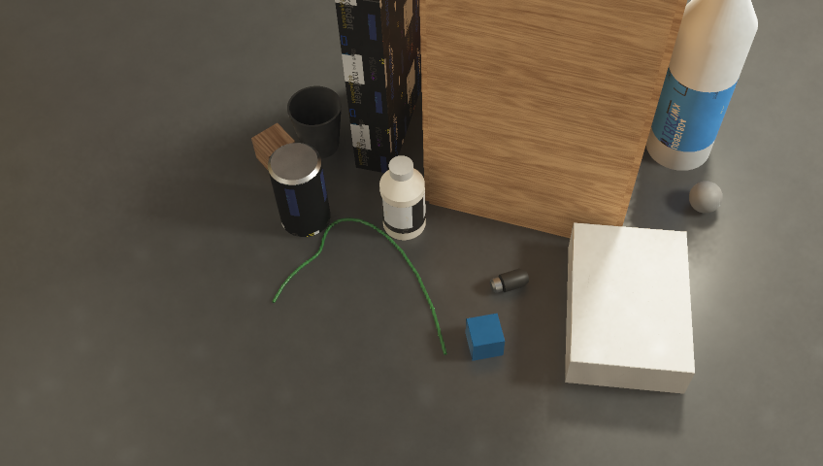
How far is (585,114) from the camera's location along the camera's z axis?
1001 millimetres

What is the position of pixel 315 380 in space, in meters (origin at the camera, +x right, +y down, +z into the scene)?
(-0.114, 0.175, 1.092)

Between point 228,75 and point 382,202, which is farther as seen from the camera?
point 228,75

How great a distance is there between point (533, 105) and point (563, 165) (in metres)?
0.10

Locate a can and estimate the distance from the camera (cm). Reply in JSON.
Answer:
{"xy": [300, 189], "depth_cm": 111.9}

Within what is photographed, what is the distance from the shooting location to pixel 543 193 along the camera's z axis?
113.8 cm

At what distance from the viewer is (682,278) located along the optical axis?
1.09 m

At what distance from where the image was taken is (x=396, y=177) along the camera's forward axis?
111.3 cm

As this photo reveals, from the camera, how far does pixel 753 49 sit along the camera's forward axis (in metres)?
1.38

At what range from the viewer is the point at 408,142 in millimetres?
1294

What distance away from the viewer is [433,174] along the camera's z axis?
3.863 ft

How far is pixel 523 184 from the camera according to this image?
3.727ft

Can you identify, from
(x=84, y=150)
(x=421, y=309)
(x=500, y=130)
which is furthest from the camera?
(x=84, y=150)

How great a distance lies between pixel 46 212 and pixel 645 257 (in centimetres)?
79.2

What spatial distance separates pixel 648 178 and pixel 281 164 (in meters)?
0.50

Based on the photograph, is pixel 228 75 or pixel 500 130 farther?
pixel 228 75

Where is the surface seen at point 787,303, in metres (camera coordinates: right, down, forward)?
(0.465, 0.087, 1.133)

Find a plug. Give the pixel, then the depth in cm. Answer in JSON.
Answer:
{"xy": [510, 281], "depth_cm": 113.6}

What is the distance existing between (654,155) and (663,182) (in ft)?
0.13
